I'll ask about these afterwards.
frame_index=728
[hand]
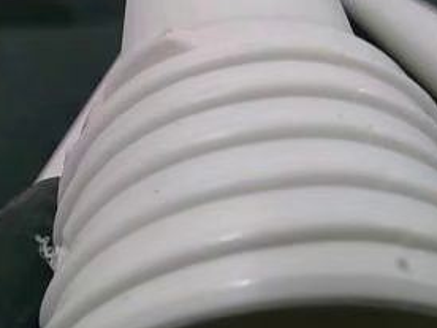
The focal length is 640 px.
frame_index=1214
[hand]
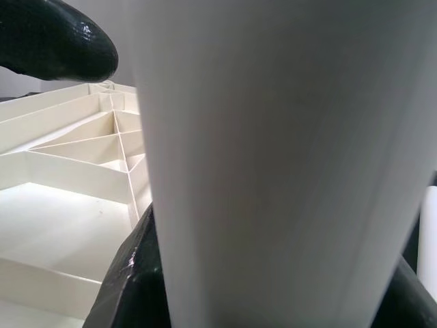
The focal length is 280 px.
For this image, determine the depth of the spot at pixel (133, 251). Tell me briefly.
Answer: 6.2 cm, roughly.
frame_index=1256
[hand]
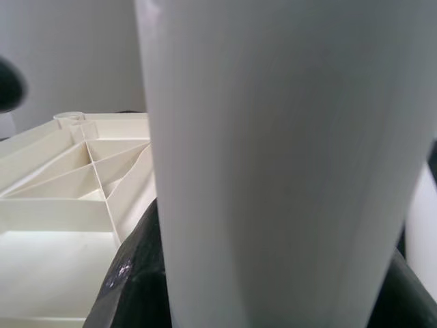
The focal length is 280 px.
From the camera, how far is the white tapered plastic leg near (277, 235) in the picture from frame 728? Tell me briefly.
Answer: 5.3 cm, roughly.
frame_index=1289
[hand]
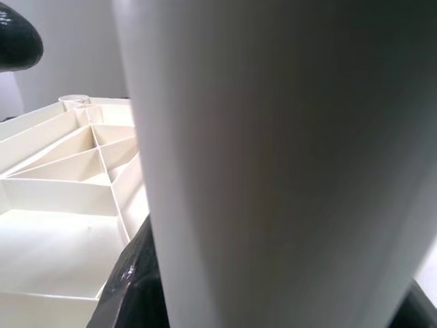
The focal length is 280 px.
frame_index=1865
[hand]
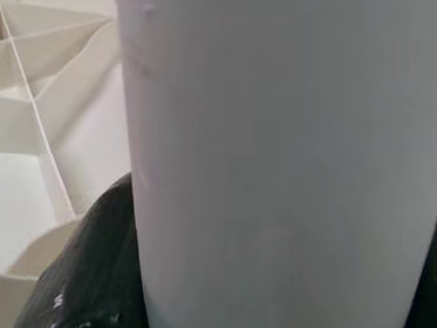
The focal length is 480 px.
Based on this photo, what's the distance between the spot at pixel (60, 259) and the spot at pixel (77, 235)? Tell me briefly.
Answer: Roughly 0.5 cm in a straight line.
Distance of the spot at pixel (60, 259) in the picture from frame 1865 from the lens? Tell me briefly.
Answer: Close to 6.5 cm.
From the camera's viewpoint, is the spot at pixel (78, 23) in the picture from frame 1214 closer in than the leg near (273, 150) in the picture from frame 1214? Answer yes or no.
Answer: No
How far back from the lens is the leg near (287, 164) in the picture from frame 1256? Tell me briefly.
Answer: About 4.6 cm from the camera.
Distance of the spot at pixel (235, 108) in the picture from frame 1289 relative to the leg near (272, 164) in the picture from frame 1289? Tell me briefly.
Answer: Just about 1.1 cm.
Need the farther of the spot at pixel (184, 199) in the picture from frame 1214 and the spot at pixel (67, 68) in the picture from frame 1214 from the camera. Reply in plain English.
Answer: Looks like the spot at pixel (67, 68) in the picture from frame 1214.
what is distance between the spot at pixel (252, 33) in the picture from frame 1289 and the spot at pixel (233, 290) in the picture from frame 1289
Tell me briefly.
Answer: roughly 4.9 cm
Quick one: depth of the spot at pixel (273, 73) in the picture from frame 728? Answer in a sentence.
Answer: The spot at pixel (273, 73) in the picture from frame 728 sits about 6.1 cm away.
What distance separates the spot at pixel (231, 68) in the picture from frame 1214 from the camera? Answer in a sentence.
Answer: It's 4.2 cm away.
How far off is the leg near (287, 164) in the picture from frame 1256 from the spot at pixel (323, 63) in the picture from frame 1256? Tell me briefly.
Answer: Just about 1.7 cm.
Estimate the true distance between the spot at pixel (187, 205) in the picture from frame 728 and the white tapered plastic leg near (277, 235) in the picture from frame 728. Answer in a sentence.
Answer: It comes to 0.8 cm.
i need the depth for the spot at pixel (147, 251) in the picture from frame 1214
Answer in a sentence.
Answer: It's 6.2 cm away.
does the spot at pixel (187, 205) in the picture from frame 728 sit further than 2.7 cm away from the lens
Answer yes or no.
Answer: Yes
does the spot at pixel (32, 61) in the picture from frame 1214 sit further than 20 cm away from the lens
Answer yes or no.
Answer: No
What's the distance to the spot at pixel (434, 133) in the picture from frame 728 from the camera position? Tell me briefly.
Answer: About 6.6 cm.
